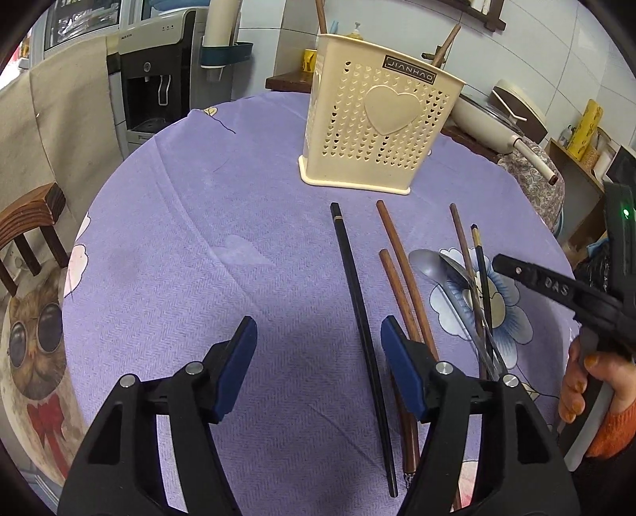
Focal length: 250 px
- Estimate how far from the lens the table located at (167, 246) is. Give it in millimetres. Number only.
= 167
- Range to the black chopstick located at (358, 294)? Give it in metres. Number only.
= 0.171
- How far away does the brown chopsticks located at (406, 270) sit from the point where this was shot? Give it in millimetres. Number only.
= 195
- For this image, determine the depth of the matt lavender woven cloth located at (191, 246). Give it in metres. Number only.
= 0.172
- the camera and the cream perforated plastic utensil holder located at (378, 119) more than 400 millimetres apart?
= no
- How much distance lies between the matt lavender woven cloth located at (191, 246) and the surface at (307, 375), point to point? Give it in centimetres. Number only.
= 12.7
